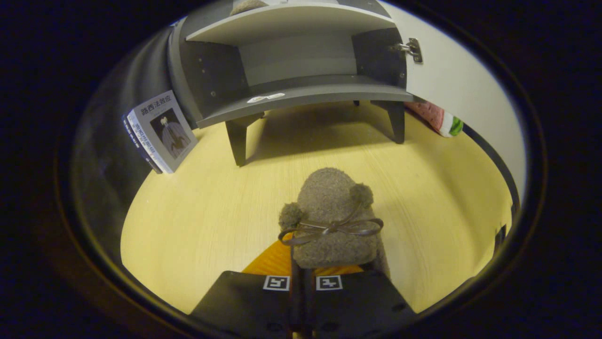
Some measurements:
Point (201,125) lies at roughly 187 millimeters from the camera.
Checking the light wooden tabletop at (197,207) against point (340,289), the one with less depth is point (340,289).
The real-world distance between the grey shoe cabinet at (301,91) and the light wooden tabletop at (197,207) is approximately 292 millimeters.
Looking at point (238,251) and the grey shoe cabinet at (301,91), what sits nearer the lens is point (238,251).
